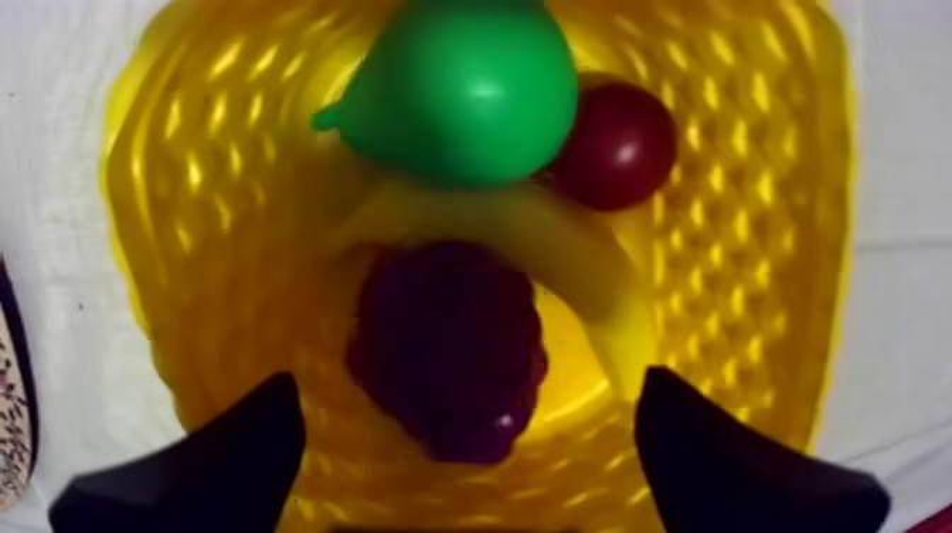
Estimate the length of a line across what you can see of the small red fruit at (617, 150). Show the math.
Actual size ~ 4.5 cm
Edges: (592, 209), (644, 90)
Size in pixels = sqrt((644 - 592)**2 + (209 - 90)**2) = 130 px
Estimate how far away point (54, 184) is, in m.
0.184
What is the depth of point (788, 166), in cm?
14.7
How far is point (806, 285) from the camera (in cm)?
15.0
